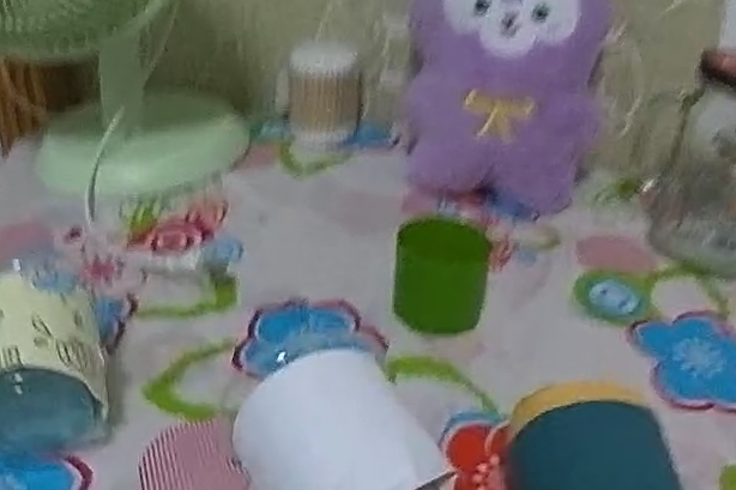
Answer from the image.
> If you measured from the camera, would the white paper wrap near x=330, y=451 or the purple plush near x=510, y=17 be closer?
It's the white paper wrap.
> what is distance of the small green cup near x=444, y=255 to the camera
Looks like 39.5 centimeters.
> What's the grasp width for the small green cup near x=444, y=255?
4.7 centimeters wide.
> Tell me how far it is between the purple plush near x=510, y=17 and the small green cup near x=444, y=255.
It comes to 18.6 centimeters.
